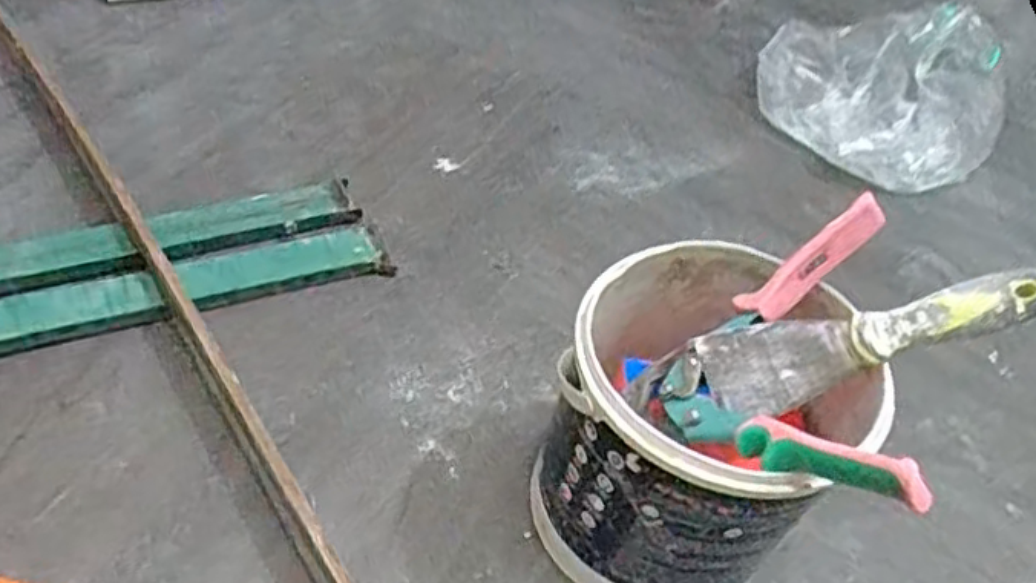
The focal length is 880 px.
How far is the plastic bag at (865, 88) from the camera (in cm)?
93.0
